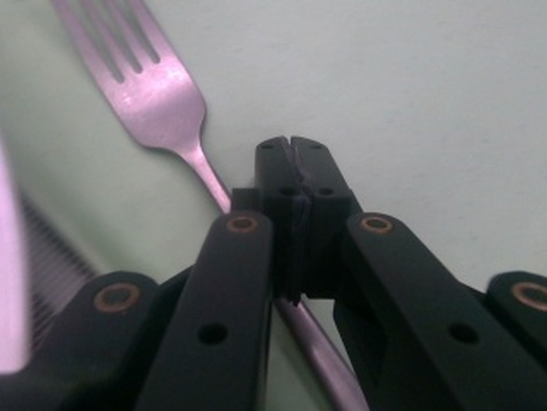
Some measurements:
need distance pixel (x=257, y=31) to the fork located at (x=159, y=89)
3.6 centimetres
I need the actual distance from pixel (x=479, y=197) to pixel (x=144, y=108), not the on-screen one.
11.2 centimetres
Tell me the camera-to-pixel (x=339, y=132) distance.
12.0 centimetres
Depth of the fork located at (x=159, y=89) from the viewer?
11.0 centimetres
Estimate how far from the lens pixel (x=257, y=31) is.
11.8 centimetres
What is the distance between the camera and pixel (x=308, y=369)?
10.5 centimetres
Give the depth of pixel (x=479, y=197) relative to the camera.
12.6 centimetres
